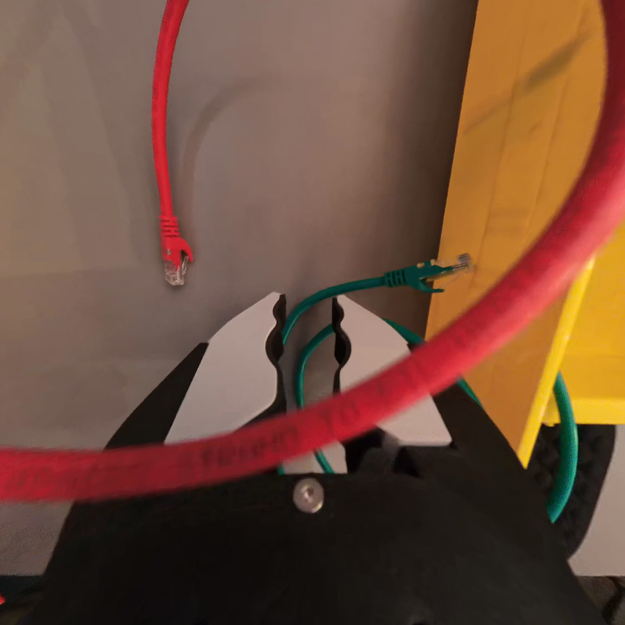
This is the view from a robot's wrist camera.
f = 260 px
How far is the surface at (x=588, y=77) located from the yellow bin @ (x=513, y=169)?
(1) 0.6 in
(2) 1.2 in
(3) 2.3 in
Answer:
2
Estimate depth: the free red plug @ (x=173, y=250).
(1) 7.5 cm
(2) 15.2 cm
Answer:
2
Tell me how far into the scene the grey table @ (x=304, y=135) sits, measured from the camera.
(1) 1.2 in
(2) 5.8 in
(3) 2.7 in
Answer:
2
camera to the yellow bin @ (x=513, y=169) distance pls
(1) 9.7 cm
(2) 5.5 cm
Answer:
1
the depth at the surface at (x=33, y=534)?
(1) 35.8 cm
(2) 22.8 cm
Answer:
2
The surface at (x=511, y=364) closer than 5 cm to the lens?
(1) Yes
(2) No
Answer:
2
